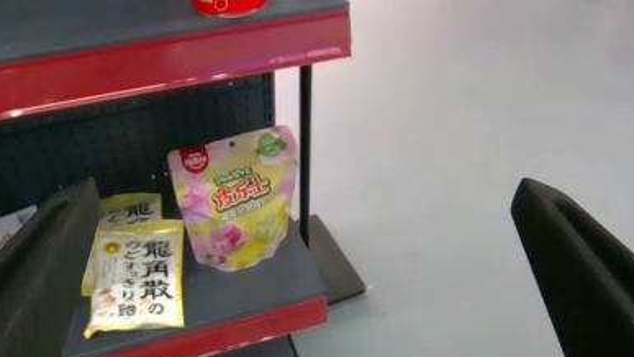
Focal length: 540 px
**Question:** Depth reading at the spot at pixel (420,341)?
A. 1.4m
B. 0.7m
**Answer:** A

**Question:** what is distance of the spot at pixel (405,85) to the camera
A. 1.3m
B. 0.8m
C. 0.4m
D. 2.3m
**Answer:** D

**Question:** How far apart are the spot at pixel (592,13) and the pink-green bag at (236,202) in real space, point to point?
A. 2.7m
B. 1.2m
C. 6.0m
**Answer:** A

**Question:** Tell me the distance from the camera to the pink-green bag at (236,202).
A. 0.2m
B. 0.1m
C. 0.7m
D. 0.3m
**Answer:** C

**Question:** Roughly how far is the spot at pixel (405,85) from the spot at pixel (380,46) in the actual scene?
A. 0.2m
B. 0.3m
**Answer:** B

